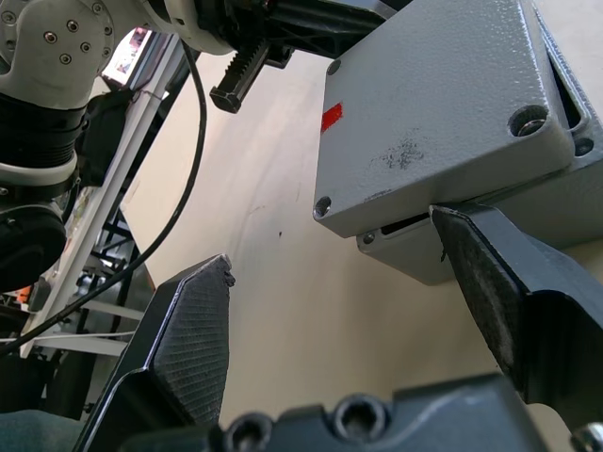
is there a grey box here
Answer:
yes
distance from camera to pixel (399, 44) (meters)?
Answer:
0.123
